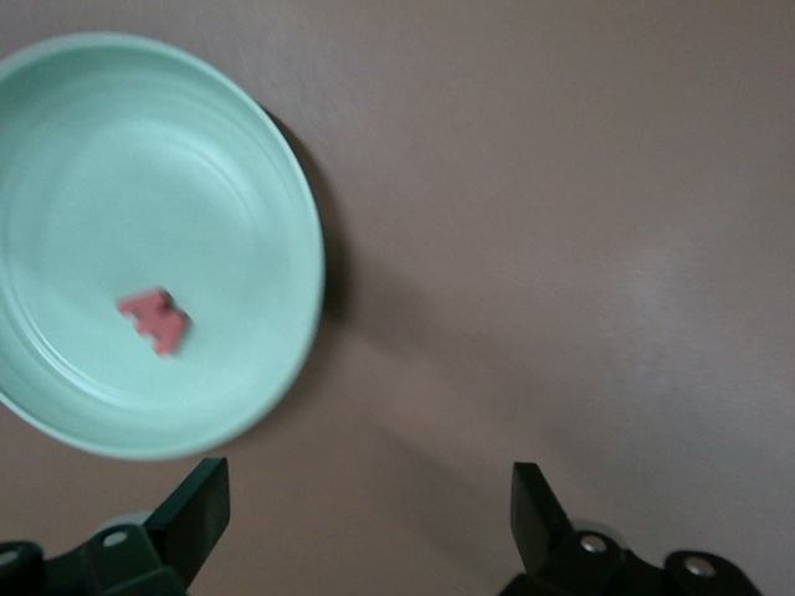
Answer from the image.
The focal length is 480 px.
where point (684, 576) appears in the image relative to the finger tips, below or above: below
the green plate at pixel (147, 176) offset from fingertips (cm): left by 12.0 / up by 11.9 / forward by 9.1
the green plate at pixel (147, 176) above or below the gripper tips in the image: above
